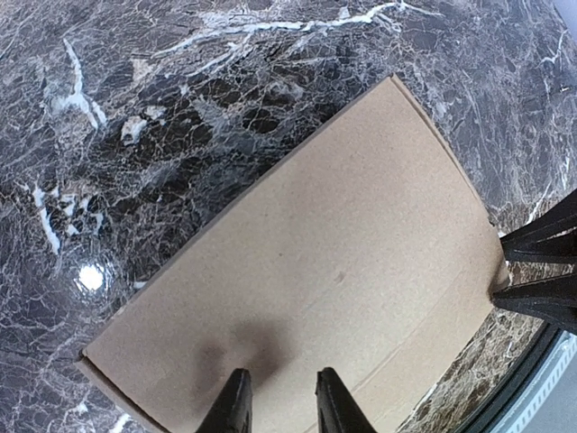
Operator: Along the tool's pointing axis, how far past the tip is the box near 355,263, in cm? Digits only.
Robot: 3.7
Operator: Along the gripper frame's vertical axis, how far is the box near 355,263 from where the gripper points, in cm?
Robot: up: 2.3
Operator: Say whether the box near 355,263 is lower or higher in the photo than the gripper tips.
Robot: higher
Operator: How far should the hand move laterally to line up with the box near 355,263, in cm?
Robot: right: 2.6
